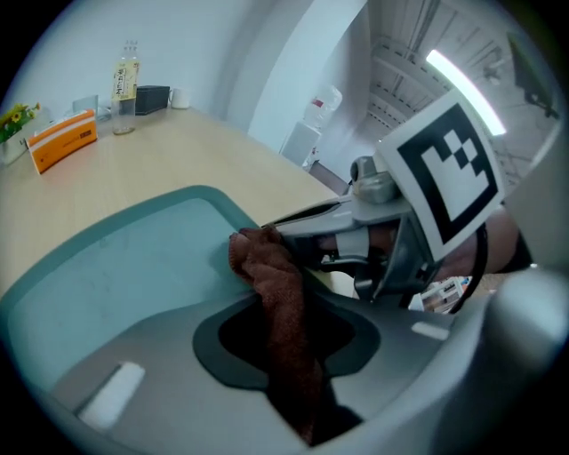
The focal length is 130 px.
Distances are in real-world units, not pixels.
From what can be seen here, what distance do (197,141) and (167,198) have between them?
22.5cm

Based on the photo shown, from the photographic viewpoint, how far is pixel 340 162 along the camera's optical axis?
3620mm

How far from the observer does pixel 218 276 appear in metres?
0.110

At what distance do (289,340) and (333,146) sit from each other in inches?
171.44

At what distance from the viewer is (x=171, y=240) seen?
108 millimetres

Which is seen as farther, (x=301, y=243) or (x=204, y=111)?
(x=204, y=111)

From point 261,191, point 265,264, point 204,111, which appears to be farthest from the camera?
point 204,111

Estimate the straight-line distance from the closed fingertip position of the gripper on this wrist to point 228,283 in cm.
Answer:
5.8

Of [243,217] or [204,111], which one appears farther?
[204,111]

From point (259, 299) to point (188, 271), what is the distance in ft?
0.237

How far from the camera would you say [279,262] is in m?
0.098

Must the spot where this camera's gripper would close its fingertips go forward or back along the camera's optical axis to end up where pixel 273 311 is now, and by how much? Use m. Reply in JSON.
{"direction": "back", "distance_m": 0.031}

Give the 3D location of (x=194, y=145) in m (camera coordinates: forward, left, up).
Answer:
(0.237, 0.199, 0.176)

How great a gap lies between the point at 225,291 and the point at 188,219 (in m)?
0.090

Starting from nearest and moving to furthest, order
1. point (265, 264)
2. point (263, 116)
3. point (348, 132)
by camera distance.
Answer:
1. point (265, 264)
2. point (263, 116)
3. point (348, 132)

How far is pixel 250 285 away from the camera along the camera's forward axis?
0.115 metres

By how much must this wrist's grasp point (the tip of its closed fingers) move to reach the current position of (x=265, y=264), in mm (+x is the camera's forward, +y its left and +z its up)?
(-10, 23, 23)

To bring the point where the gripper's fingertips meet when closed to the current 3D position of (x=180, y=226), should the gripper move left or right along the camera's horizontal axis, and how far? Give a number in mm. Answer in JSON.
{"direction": "left", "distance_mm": 118}

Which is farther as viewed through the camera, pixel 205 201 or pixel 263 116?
pixel 263 116

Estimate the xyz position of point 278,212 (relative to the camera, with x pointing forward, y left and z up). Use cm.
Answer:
(21.0, 0.9, 1.9)

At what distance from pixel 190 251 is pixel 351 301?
13.8 cm

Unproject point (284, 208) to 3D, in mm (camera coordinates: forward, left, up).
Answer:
(224, -1, 28)

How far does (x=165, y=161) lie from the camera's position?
17.0 centimetres

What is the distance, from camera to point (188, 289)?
0.092 m

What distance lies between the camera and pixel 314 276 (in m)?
0.143

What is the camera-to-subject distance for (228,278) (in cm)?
11.3

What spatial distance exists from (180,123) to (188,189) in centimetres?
36.4
